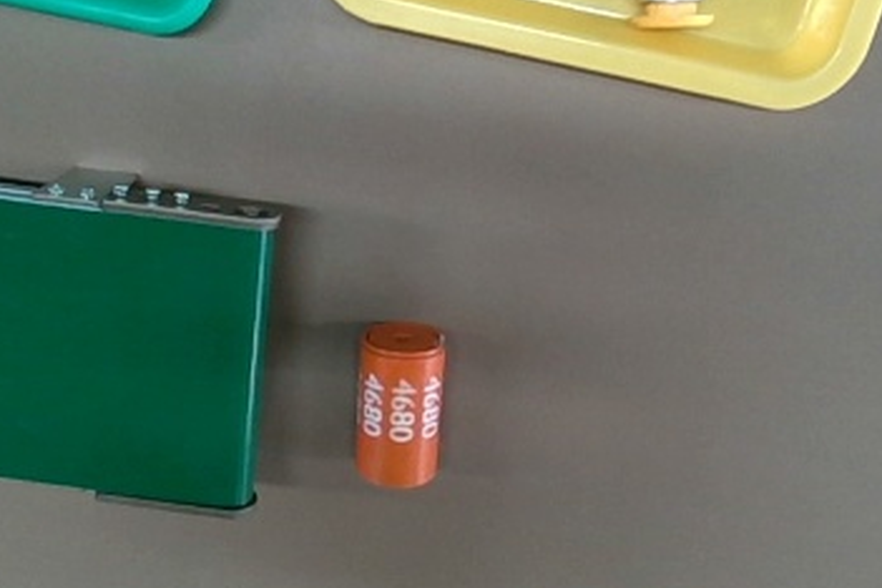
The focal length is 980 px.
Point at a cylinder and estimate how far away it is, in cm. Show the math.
Location: (403, 353)
Opposite edges: (400, 322), (400, 488)
Apparent span = 488 - 322 = 166 px
True span ≈ 8.9 cm
Distance = focal length · true span / apparent span = 980 · 8.9 / 166 = 52.5 cm
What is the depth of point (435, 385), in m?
0.51
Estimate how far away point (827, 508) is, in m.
0.56
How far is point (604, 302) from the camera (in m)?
0.53
